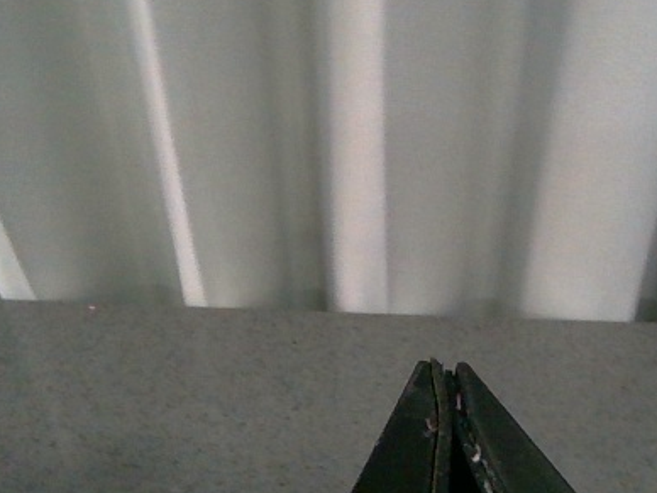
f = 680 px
i need the depth for the surface at column 524, row 412
Report lengths in millimetres. A rough figure will do.
469 mm.
Please report the distance between the lens and the surface at column 38, row 48. Report lengths in millimetres. A rough figure will do.
496 mm.
depth from camera for the surface at column 561, row 385
Report lengths in millimetres. A rough figure will do.
488 mm.
i need the depth for the surface at column 200, row 219
Report lengths in millimetres. A rough figure will do.
532 mm.
camera distance: the surface at column 469, row 48 less than the surface at column 478, row 481?
No.
What's the depth to the surface at column 21, row 70? Report lengths in millimetres. A rough figure will do.
496 mm.
Report the point-to-point distance between the surface at column 200, row 219 and the surface at column 478, row 481. Report lengths in millimetres. A rough figure will do.
476 mm.
